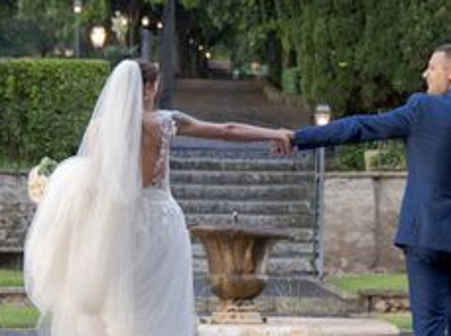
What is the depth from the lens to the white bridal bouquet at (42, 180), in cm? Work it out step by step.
Edges: (49, 157), (29, 200)
Real size parallel to the image plane ≈ 37.5 cm
Size in the image = sqrt((49 - 29)^2 + (200 - 157)^2) = 47 px
Focal length ≈ 1920 px
Distance = focal length * real size / size in the image = 1920 * 37.5 / 47 = 1531.9 cm
